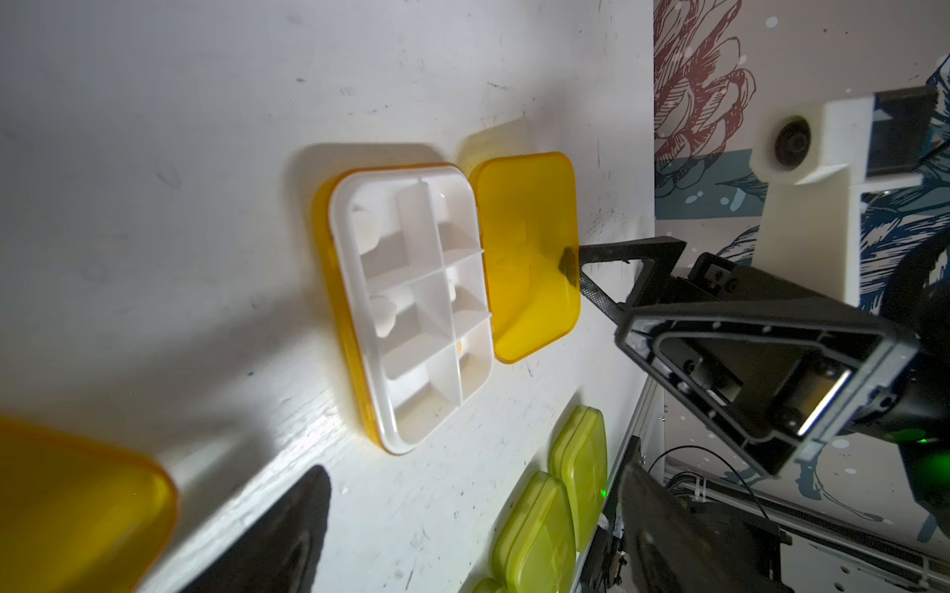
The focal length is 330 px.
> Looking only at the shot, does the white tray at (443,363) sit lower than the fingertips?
No.
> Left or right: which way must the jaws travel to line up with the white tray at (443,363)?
Left.
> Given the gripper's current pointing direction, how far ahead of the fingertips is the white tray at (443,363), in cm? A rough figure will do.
Roughly 5 cm.
